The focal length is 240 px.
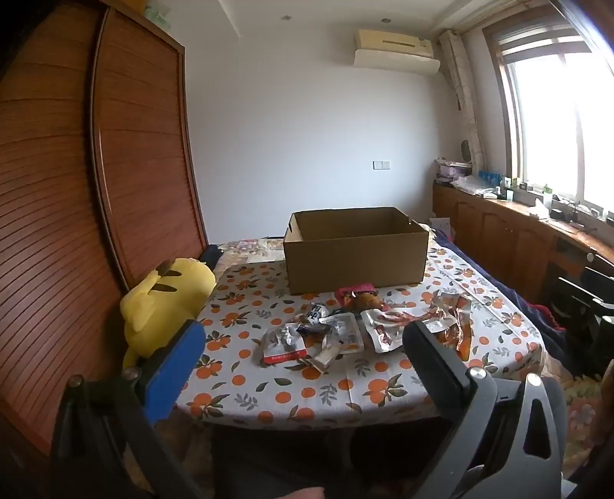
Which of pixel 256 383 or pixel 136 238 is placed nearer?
pixel 256 383

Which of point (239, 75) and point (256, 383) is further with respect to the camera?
point (239, 75)

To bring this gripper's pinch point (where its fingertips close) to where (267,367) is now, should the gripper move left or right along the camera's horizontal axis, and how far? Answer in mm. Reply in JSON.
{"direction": "left", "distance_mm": 57}

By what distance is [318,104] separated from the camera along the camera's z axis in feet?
6.181

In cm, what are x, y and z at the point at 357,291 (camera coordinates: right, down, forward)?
(9.8, 6.9, 43.1)

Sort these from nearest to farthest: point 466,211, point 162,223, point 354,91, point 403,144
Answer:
point 162,223 → point 466,211 → point 354,91 → point 403,144

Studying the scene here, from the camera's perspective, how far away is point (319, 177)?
2.173 meters

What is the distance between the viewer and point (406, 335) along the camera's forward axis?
0.105 m

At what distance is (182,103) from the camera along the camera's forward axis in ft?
3.282

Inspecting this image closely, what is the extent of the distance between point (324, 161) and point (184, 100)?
1404 millimetres

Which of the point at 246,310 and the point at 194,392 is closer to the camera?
the point at 194,392

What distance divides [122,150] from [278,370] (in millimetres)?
885

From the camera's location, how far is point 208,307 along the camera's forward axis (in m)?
0.485

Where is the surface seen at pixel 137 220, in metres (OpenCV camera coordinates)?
(-0.640, -0.132, 0.728)

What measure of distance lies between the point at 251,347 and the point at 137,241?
0.675 metres

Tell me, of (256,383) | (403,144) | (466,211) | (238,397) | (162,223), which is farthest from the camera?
(403,144)

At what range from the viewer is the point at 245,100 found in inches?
72.77

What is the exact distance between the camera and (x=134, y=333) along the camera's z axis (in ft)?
1.638

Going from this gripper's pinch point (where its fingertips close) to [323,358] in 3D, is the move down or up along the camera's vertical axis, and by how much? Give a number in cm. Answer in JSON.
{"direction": "down", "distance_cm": 11.7}

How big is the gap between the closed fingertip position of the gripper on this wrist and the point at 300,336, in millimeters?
251

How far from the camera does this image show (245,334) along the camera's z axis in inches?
15.79

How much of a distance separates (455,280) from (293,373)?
1.421 feet

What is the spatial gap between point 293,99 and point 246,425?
2.329 metres

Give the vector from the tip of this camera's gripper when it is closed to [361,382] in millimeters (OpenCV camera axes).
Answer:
(78, 142, 155)

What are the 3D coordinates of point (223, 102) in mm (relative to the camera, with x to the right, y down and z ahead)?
(-795, -1476, 1842)

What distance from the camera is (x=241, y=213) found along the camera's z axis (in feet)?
7.544

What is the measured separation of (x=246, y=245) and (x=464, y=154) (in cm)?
237.7
